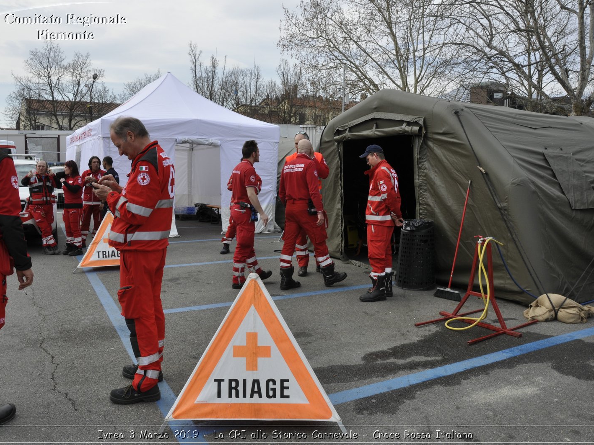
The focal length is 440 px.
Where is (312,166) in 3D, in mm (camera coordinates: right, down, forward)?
(220, -800, 6394)

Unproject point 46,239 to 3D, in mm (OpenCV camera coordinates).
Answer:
(-5204, 348, 9110)

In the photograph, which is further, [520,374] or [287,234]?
[287,234]

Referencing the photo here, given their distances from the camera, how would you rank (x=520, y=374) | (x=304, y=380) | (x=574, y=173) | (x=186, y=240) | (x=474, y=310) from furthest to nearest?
1. (x=186, y=240)
2. (x=574, y=173)
3. (x=474, y=310)
4. (x=520, y=374)
5. (x=304, y=380)

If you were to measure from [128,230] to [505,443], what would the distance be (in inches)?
114

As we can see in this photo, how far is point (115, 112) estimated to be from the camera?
11.6m

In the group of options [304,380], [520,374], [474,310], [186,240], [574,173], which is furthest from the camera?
[186,240]

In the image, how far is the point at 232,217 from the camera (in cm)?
666

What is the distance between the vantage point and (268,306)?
296 centimetres

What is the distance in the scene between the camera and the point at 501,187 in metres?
5.79

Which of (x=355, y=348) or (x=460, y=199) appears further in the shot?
(x=460, y=199)

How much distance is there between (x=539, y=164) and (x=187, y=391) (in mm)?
5544

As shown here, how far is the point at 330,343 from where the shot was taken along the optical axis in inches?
177

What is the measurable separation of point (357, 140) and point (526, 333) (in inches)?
195

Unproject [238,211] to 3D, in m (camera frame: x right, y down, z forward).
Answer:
(-0.86, -0.16, 6.51)

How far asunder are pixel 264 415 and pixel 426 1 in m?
23.2

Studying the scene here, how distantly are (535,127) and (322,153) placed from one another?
362cm

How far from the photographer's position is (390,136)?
718cm

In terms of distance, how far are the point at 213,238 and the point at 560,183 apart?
7766 millimetres

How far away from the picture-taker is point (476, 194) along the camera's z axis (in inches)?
241

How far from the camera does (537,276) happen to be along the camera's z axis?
219 inches

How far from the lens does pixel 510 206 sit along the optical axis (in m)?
5.70

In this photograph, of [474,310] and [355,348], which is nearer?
[355,348]
